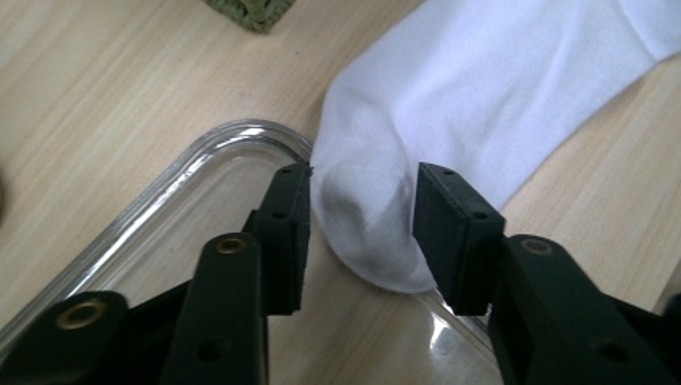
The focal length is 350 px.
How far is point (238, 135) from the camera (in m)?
0.134
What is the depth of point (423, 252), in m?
0.100
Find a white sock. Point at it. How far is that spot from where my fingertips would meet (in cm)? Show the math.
Where the fingertips would meet: pixel (372, 212), depth: about 11.2 cm
White sock: pixel (474, 87), depth: about 13.2 cm
Forward = object depth - fingertip depth = 13.2 - 11.2 = 2.0 cm
Right of the fingertips: about 4.1 cm
Down from the fingertips: about -4.6 cm
Total distance = sqrt(forward^2 + right^2 + down^2) = sqrt(2.0^2 + 4.1^2 + (-4.6)^2) = 6.5 cm
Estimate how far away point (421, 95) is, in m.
0.119
